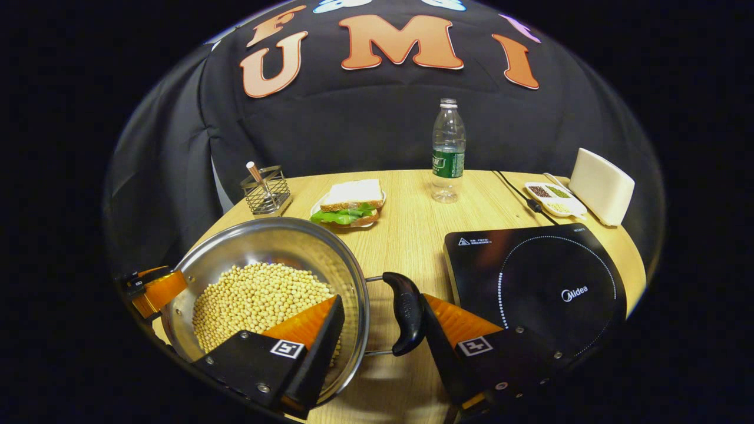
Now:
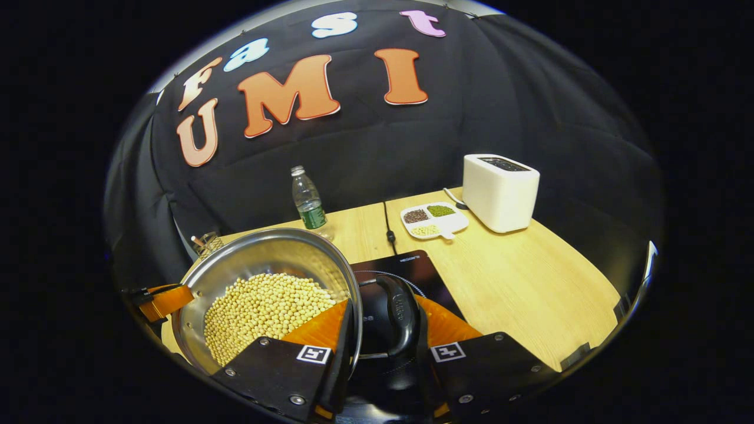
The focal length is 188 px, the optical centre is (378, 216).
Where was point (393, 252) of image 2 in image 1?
[537, 223]
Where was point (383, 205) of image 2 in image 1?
[494, 174]
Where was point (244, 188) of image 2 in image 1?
[322, 126]
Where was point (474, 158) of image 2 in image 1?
[590, 152]
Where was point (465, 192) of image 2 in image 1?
[575, 181]
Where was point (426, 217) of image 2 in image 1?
[549, 195]
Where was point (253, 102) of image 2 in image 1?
[359, 37]
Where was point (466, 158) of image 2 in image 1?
[582, 150]
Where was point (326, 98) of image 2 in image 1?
[449, 54]
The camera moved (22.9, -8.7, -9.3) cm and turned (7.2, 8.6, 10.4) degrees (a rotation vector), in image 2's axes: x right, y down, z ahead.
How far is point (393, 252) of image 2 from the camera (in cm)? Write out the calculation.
Match in image 1: (537, 223)
Lens distortion: too large to triangulate
Estimated depth ≈ 39.6 cm
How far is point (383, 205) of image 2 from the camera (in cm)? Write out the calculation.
Match in image 1: (494, 174)
Lens distortion: too large to triangulate
Estimated depth ≈ 61.8 cm
